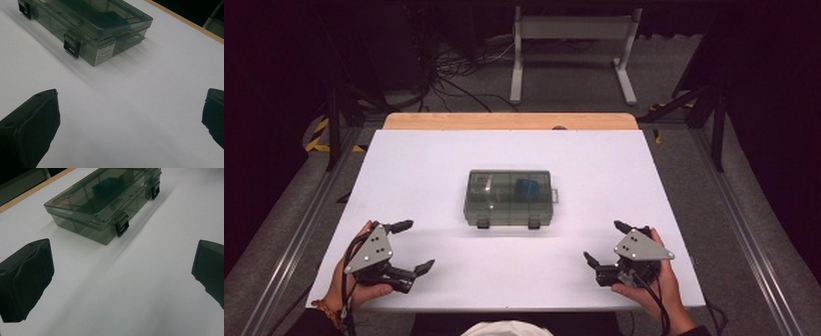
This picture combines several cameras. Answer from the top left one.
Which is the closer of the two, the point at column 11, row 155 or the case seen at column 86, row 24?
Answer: The point at column 11, row 155.
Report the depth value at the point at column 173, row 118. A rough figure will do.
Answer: 20 centimeters.
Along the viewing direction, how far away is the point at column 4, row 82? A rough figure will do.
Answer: 18 centimeters.
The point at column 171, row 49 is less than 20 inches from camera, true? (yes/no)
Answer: Yes.
